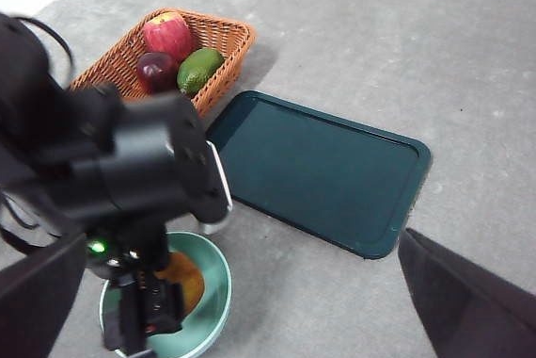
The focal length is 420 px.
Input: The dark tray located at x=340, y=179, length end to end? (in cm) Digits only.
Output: 26.7
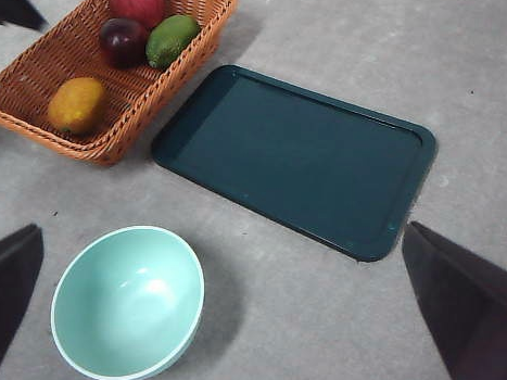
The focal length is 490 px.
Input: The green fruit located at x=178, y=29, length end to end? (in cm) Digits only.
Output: 7.3
